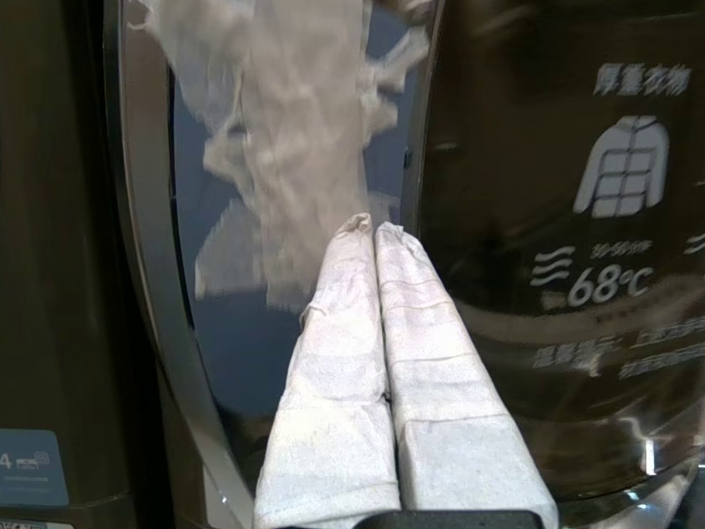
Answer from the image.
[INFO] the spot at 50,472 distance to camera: 49.5 cm
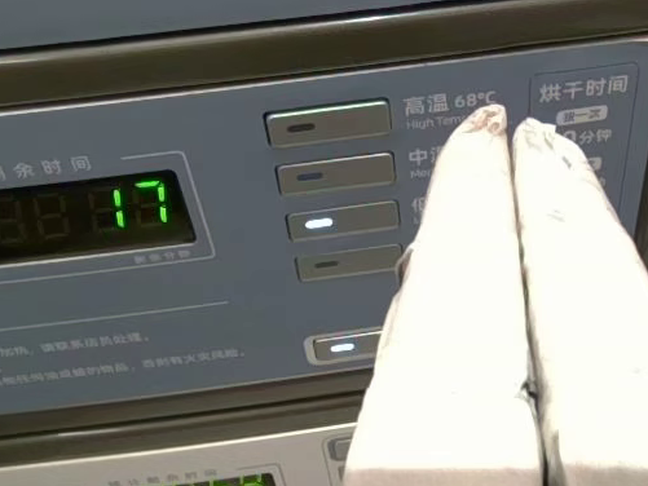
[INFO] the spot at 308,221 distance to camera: 25.7 cm
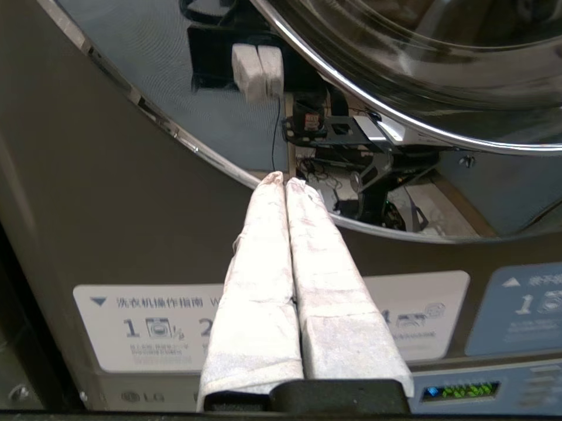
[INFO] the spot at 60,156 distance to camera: 22.1 cm
